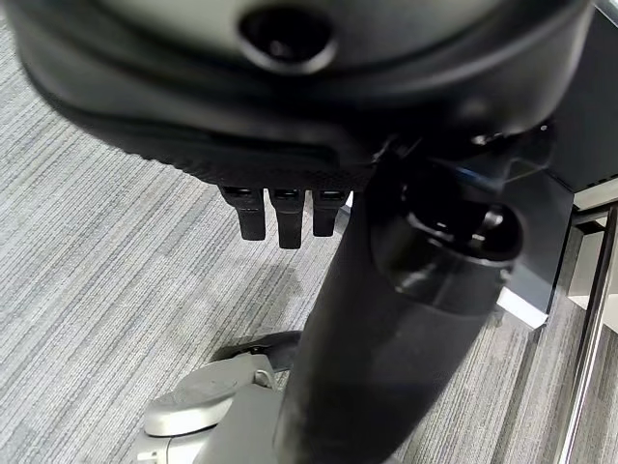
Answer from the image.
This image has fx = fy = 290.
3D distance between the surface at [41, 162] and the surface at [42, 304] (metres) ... 0.253
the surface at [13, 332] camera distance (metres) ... 0.462
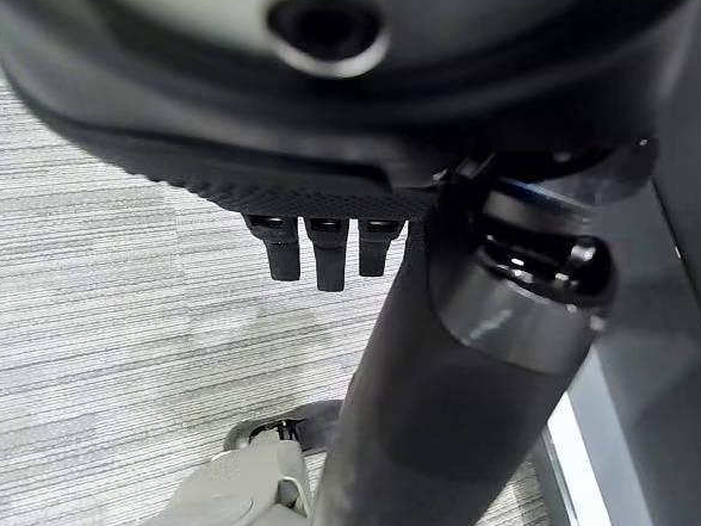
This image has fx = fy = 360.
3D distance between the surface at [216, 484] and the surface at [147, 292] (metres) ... 0.346
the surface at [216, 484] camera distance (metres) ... 0.263
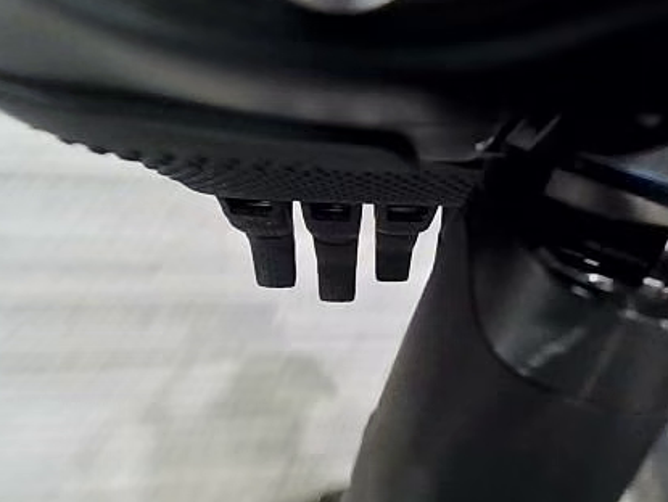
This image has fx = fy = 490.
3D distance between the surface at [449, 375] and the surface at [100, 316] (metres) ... 0.595
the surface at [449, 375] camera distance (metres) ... 0.056
